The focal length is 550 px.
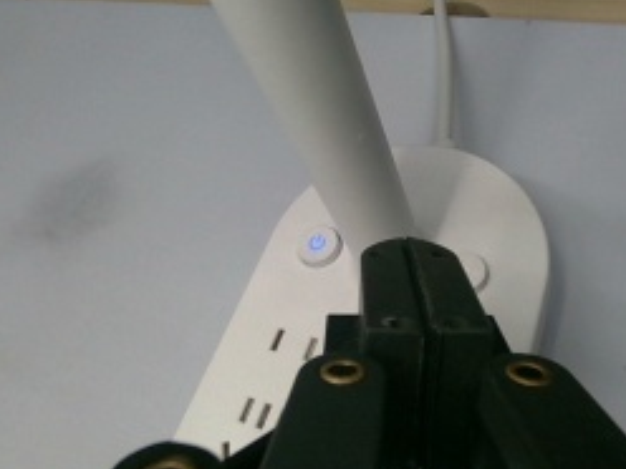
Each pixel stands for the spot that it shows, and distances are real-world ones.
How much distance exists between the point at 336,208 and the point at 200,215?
0.431 ft

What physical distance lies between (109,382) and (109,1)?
31.4cm

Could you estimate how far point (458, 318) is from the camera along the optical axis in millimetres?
76

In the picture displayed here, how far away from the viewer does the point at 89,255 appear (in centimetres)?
27.4

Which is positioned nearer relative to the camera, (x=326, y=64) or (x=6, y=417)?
(x=326, y=64)

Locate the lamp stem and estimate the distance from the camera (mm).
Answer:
[311, 64], 106 mm

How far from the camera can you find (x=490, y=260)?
17.0 cm

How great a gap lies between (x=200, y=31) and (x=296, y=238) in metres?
0.204

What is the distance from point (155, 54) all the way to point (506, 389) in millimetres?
336

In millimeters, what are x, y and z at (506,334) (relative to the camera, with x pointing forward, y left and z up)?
(157, -57, -29)

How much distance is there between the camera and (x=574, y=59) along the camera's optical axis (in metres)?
0.236

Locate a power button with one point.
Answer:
(319, 245)

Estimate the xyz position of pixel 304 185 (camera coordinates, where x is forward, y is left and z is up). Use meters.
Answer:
(0.249, 0.004, 0.022)

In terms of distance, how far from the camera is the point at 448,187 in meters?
0.191

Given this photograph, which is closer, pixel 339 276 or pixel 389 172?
pixel 389 172

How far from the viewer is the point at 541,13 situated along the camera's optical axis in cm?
27.0

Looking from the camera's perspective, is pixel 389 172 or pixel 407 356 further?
pixel 389 172

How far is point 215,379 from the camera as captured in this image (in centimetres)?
18.0

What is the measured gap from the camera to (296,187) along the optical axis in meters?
0.250
